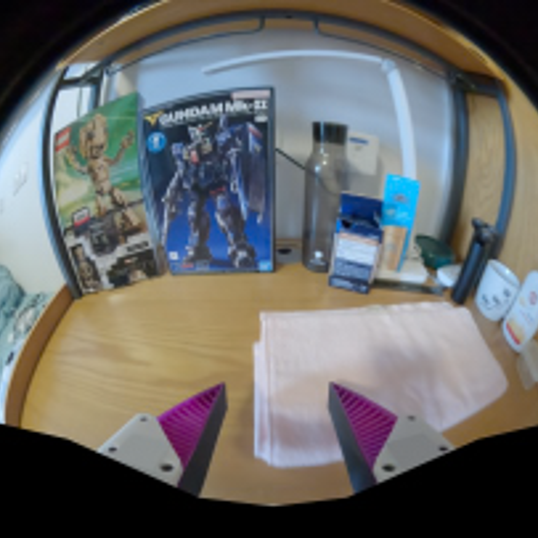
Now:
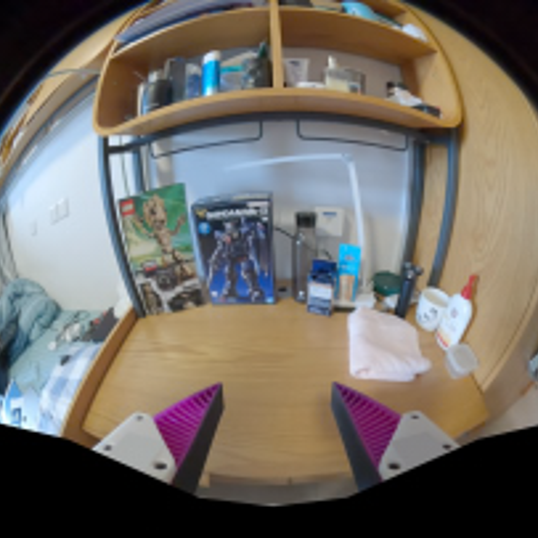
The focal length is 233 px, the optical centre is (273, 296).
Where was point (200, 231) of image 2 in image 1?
[149, 149]
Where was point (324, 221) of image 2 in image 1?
[351, 149]
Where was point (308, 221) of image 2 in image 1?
[335, 133]
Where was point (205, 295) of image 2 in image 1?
[160, 259]
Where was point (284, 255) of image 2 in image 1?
[287, 202]
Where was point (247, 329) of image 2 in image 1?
[226, 317]
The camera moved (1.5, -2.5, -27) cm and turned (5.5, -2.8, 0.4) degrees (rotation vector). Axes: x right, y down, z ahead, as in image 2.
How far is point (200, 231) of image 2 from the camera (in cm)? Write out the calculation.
In image 1: (149, 149)
Lens distortion: too large to triangulate
Estimated depth: about 54.6 cm
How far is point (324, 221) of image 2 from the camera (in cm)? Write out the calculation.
In image 1: (351, 149)
Lens distortion: too large to triangulate
Estimated depth: about 65.3 cm
